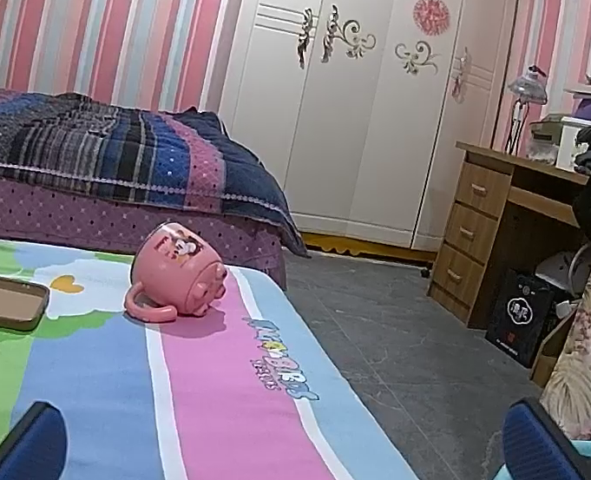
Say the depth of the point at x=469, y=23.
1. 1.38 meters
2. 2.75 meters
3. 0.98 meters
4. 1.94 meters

2.

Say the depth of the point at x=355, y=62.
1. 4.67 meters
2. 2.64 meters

2.

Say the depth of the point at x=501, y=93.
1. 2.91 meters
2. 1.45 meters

1.

